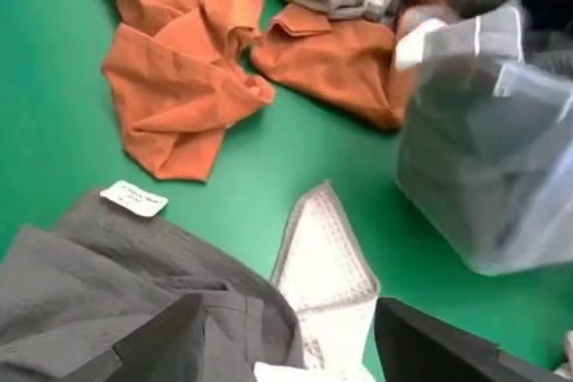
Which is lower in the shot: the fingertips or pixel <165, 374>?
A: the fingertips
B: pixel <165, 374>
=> B
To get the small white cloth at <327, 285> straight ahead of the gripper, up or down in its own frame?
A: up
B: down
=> B
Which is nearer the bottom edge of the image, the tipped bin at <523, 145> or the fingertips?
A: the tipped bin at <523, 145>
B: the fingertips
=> B
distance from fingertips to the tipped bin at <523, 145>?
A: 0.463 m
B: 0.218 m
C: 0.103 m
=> B
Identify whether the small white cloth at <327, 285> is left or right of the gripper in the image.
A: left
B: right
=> B
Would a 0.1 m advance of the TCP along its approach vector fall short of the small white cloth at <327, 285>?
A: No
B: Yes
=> B
